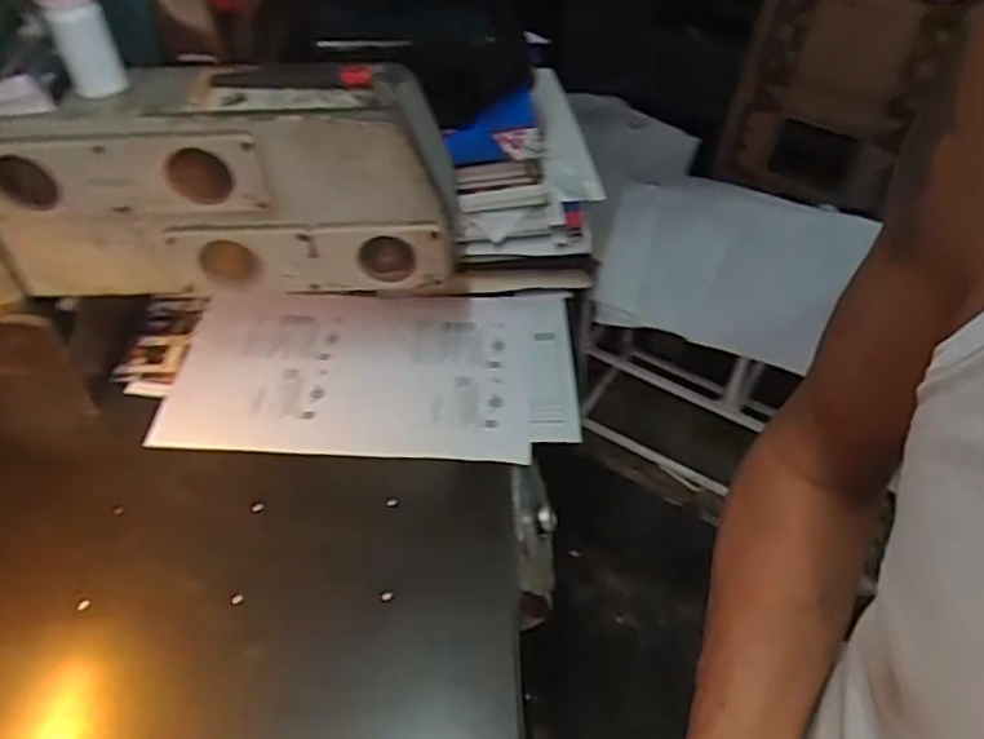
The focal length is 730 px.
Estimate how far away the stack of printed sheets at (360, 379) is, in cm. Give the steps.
Edges: (155, 413), (579, 413)
Real span ≈ 42.5 cm
Span in the image = 579 − 155 = 424 px
Distance = focal length × real span ÷ span in the image = 730 × 42.5 ÷ 424 = 73.2 cm
